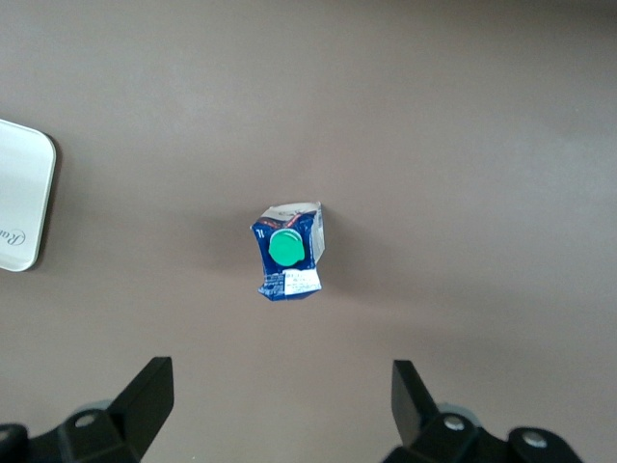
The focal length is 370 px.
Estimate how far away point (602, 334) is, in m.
0.538
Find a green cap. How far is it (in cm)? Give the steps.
Location: (285, 250)
Opposite edges: (281, 229), (290, 265)
Size in pixels = sqrt((290 - 281)**2 + (265 - 229)**2) = 37 px
True size ~ 3.4 cm
Depth = focal length * true size / size in pixels = 370 * 3.4 / 37 = 34.0 cm
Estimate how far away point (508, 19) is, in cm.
48.3
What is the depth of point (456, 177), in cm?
51.7
